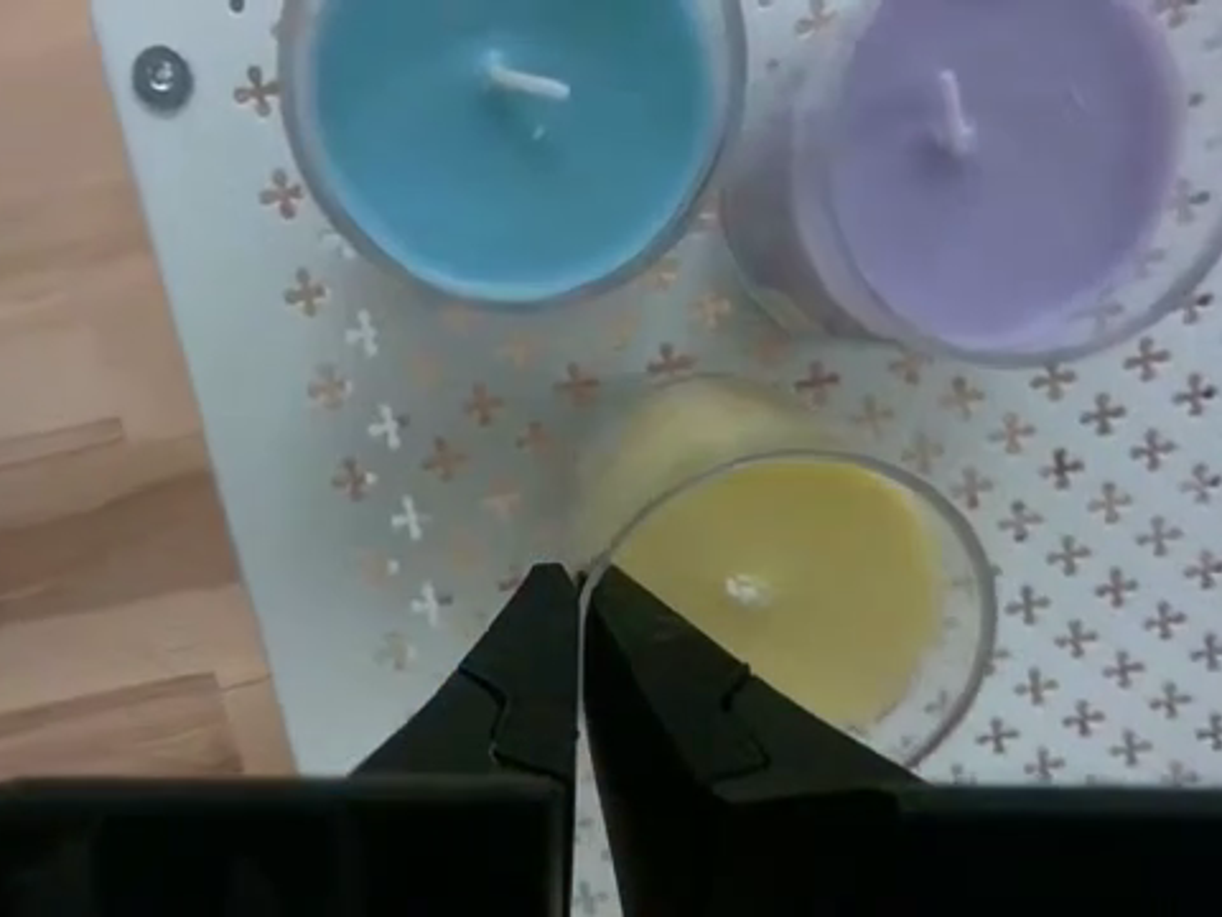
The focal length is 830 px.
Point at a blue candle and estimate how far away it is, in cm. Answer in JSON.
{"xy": [507, 126], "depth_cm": 9.7}
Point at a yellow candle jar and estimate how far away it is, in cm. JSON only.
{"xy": [803, 548], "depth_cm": 11.4}
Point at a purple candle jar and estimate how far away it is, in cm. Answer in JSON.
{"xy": [983, 202], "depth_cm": 10.2}
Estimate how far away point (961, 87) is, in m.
0.098
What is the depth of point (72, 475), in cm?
29.5
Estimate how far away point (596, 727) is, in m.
0.087
